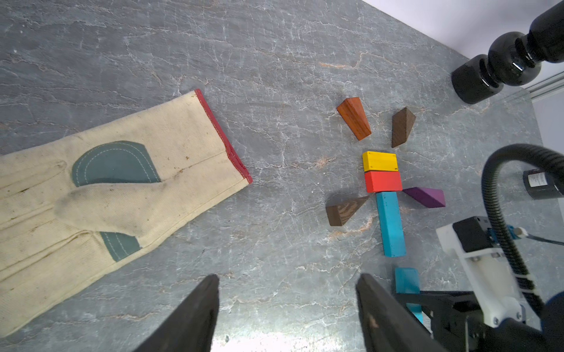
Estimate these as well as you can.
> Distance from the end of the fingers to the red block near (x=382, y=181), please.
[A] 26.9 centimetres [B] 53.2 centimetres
[A]
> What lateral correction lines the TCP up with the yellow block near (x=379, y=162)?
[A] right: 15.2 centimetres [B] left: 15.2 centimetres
[A]
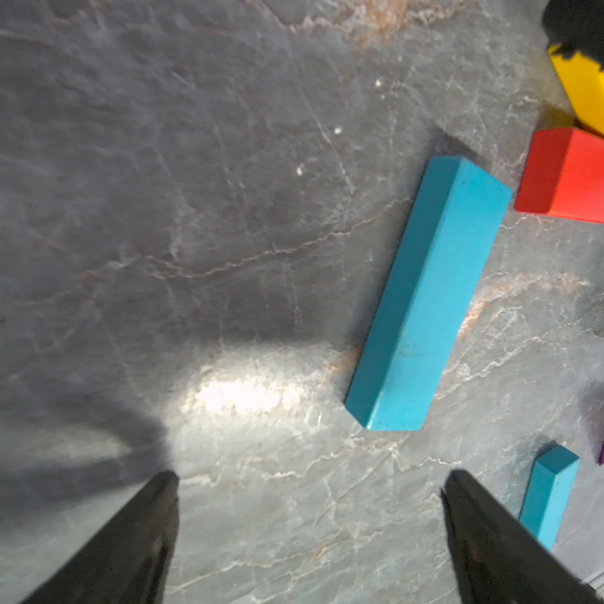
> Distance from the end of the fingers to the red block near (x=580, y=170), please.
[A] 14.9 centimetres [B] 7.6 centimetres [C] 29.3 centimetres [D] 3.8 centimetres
[A]
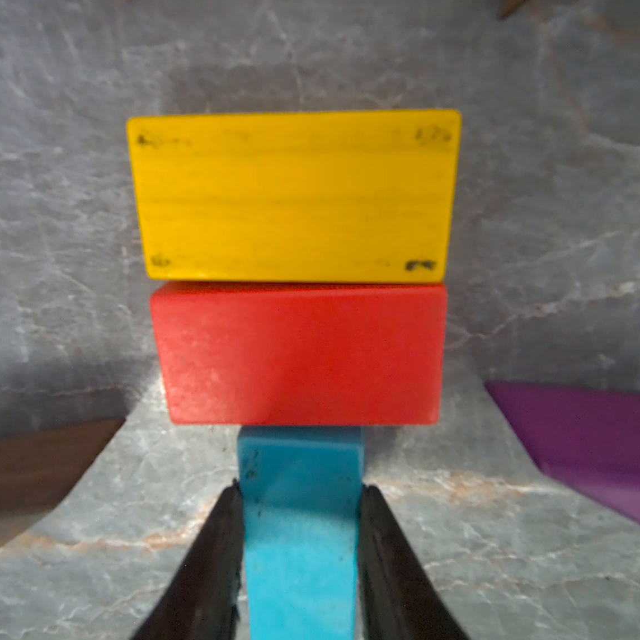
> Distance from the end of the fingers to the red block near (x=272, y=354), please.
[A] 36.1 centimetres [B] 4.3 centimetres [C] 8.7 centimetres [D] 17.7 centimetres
[B]
